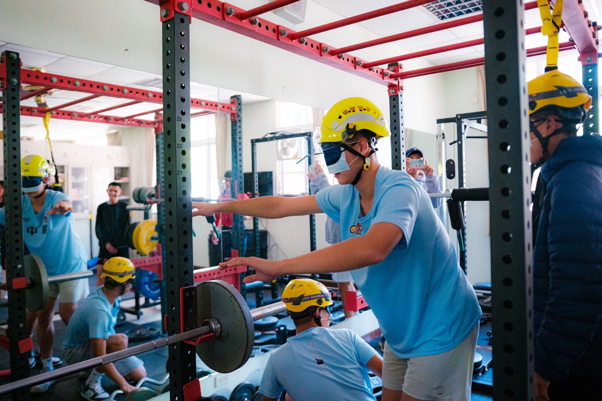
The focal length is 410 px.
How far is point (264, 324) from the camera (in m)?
4.098
